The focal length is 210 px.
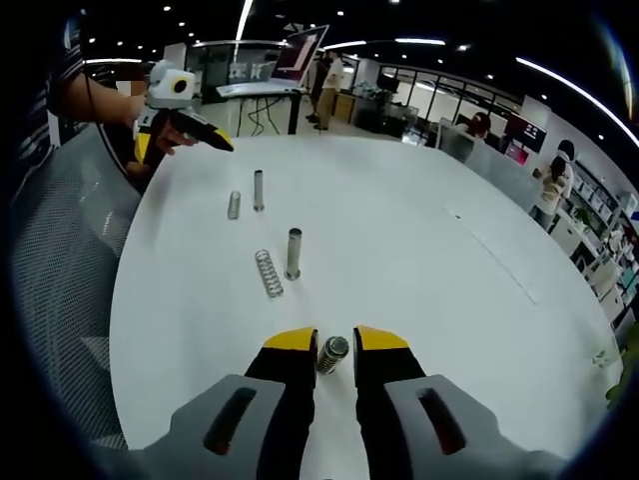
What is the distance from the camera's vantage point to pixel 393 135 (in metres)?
4.573

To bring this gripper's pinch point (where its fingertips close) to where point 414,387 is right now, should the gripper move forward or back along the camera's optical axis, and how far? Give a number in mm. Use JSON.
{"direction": "back", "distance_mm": 75}

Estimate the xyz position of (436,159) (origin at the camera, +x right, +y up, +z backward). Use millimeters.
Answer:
(459, 327, -773)

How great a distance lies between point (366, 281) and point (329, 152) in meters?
0.412

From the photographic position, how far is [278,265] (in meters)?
0.222

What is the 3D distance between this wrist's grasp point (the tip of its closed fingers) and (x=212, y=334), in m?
0.108

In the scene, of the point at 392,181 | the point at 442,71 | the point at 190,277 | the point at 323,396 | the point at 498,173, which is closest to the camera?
the point at 323,396

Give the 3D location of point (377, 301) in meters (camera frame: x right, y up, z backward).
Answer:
(0.051, -0.067, -0.207)

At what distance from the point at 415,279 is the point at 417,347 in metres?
0.090

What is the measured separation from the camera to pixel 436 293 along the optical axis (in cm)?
22.6

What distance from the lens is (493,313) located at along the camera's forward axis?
8.23 inches

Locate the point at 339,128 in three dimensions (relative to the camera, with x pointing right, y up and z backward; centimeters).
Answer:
(24.7, 232.3, -413.7)

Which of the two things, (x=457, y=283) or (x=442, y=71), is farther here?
(x=442, y=71)

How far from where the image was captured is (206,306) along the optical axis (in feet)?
0.544

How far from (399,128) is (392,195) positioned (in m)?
5.050

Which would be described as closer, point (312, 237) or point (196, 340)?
point (196, 340)

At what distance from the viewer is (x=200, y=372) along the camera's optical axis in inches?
4.68

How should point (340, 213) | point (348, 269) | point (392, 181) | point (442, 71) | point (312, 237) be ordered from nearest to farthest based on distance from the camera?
point (348, 269) → point (312, 237) → point (340, 213) → point (392, 181) → point (442, 71)

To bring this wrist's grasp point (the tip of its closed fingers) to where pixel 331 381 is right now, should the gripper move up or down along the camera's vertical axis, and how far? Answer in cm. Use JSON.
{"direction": "down", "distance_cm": 5.2}

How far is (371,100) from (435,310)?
17.213 feet

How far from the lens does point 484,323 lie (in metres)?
0.196

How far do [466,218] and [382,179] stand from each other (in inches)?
8.40

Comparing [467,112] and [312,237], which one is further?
[467,112]

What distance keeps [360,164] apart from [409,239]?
275 mm

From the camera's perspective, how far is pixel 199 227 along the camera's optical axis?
24.1cm

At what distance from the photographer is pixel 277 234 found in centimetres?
25.8

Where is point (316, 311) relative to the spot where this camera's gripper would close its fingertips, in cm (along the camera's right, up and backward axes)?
(-1.6, -0.7, -6.2)
